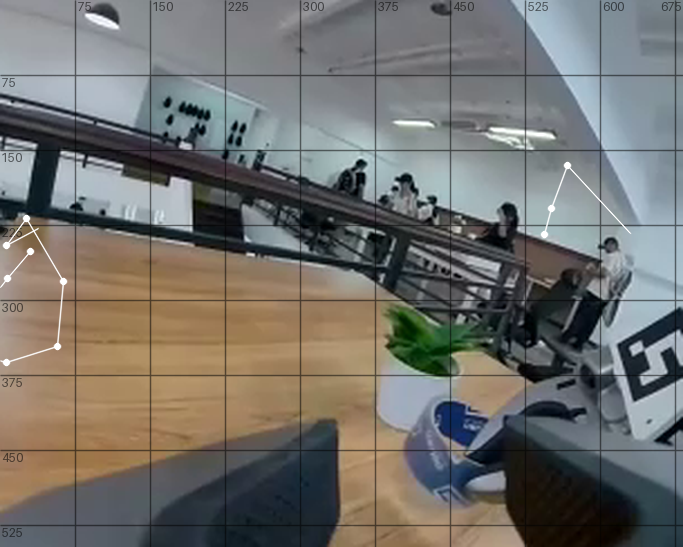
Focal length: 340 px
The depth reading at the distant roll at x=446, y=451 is twenty-three centimetres.
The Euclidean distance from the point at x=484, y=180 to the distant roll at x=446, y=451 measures five hundred eighty-one centimetres.
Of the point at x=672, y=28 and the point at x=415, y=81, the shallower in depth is the point at x=672, y=28.
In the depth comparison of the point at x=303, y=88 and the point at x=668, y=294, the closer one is the point at x=668, y=294.
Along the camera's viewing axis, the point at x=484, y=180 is five hundred twenty-six centimetres out.
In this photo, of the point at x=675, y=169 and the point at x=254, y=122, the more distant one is the point at x=254, y=122.
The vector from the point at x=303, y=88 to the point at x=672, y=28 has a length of five hundred fifty-eight centimetres.
